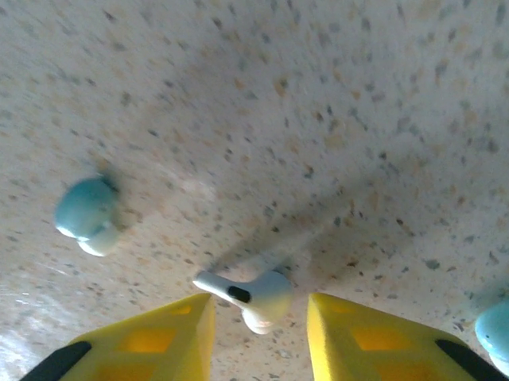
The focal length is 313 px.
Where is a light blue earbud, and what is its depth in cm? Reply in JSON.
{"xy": [86, 216], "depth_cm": 9.8}
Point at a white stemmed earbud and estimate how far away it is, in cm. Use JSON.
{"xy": [266, 292], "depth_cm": 10.0}
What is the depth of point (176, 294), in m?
0.117
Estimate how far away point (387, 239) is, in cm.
9.2
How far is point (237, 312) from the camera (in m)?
0.114
